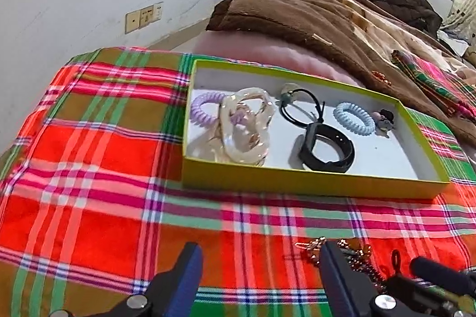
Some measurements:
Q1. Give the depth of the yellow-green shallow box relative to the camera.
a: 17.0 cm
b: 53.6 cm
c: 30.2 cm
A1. c: 30.2 cm

